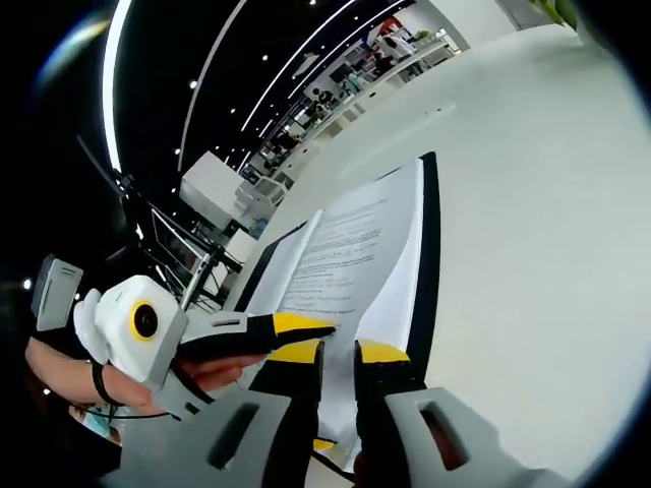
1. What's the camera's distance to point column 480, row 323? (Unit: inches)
Approximately 3.6 in.
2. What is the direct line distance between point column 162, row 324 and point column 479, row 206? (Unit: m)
Approximately 0.248 m.
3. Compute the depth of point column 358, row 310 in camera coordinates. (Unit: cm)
Approximately 15.8 cm.
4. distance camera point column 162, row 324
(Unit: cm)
Approximately 10.9 cm.
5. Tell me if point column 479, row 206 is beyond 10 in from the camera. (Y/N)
N.
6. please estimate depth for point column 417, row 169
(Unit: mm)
Approximately 219 mm.
